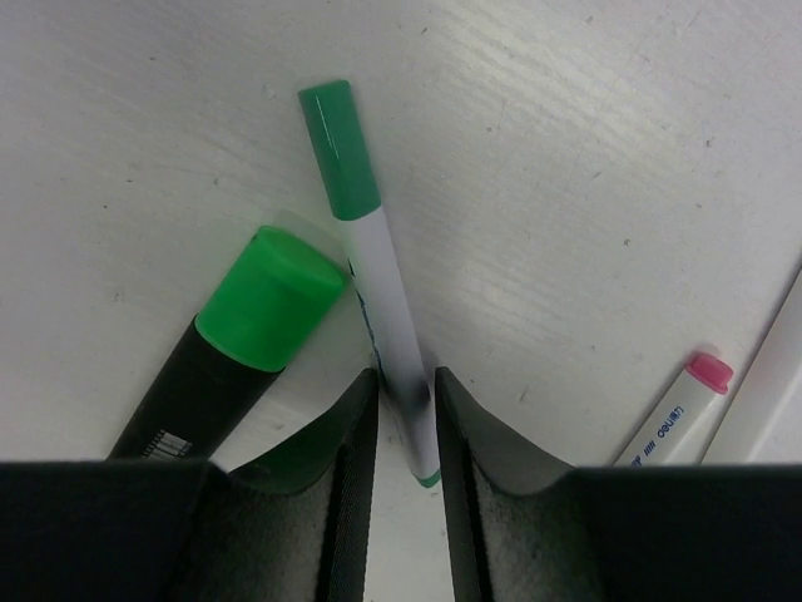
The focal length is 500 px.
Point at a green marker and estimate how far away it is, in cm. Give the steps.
Position in the image: (280, 289)
Endpoints: (184, 332), (264, 390)
Size in the image = sqrt((264 - 184)^2 + (390 - 332)^2) = 99 px
Physical size ≈ 2.6 cm
Distance = focal length * physical size / size in the image = 500 * 2.6 / 99 = 13.1 cm
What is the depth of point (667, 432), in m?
0.16
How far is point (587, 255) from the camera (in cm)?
13.6
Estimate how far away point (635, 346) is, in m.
0.15
